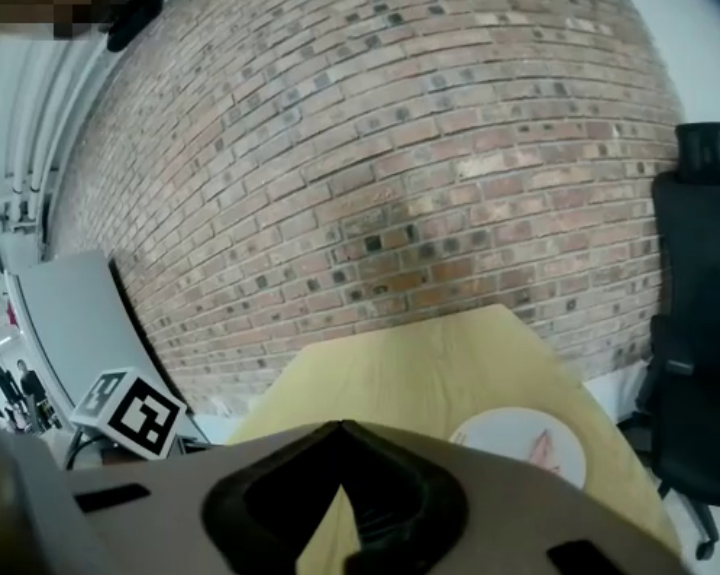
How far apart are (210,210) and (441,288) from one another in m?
0.773

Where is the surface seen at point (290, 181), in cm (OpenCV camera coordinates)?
(-18.9, -30.1, 57.0)

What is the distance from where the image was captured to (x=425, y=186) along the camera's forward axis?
0.521 meters

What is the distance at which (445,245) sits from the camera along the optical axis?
0.552 meters

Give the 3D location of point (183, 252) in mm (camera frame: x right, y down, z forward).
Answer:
(-686, -154, 702)

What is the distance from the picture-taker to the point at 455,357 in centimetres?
40.1

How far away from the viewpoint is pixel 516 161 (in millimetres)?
458

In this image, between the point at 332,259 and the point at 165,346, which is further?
the point at 165,346

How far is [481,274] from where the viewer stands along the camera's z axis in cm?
55.3

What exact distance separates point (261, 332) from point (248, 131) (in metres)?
0.670

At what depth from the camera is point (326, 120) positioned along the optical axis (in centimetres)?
50.8

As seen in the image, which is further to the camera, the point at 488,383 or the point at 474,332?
the point at 474,332

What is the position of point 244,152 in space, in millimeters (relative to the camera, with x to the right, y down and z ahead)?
(-340, -419, 563)

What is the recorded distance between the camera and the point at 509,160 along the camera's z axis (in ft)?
1.514

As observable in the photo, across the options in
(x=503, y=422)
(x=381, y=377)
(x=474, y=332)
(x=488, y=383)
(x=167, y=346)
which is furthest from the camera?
(x=167, y=346)

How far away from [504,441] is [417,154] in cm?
59.0

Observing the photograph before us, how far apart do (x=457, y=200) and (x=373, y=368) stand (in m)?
0.453

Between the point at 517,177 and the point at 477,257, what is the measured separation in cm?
23.2

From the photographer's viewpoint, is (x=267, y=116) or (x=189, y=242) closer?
(x=267, y=116)

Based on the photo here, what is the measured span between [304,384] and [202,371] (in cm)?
80.6

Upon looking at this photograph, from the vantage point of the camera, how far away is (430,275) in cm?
58.1

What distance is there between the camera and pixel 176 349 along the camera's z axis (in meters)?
0.880

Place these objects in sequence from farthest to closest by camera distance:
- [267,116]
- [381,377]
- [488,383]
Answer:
[267,116]
[381,377]
[488,383]
